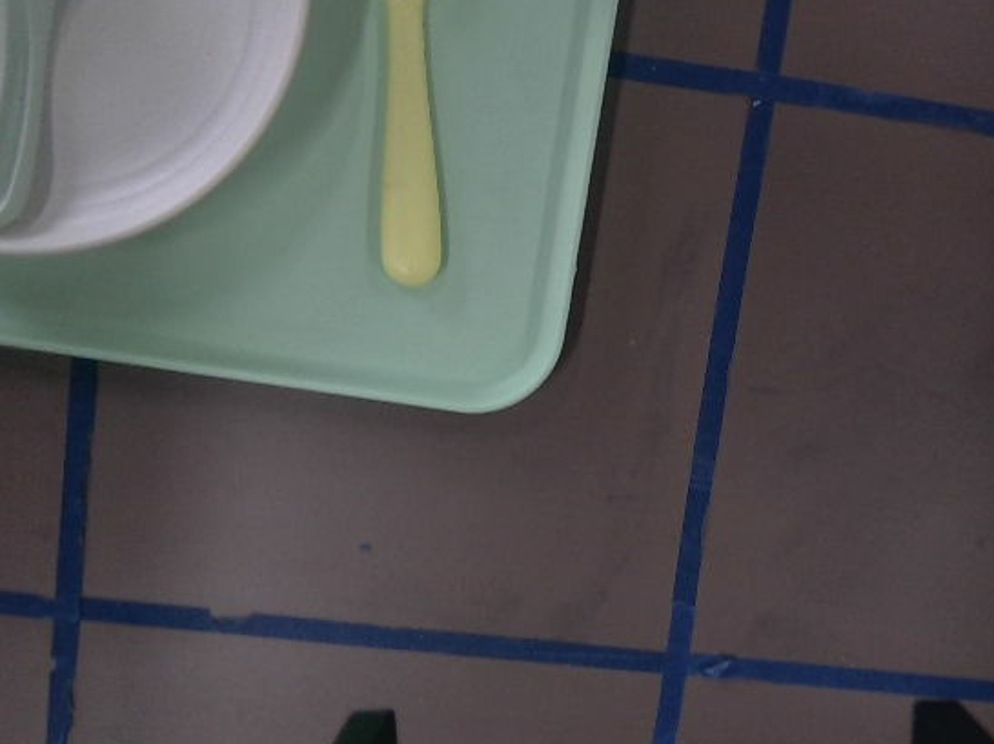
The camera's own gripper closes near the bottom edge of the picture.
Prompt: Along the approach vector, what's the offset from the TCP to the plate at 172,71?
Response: 16 centimetres.

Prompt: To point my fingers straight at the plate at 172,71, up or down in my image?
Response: Up.

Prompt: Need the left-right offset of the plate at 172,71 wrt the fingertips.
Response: Left: 16 centimetres.

